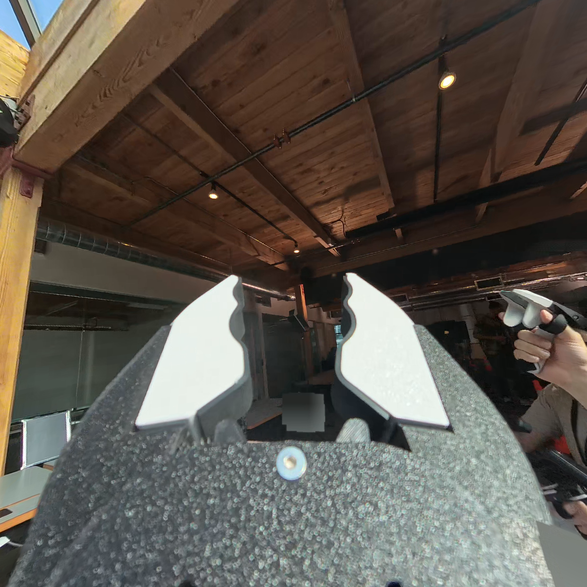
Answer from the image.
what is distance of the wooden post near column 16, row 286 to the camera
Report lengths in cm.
Estimated at 175.0 centimetres.
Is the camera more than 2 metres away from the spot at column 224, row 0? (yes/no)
No
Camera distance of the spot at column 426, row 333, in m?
I'd estimate 0.087 metres.
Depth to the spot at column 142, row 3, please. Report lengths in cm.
I'd estimate 112.2 centimetres.
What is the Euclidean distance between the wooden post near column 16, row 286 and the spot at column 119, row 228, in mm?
~2273 millimetres
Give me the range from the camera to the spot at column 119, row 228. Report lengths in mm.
Looks like 3720 millimetres.
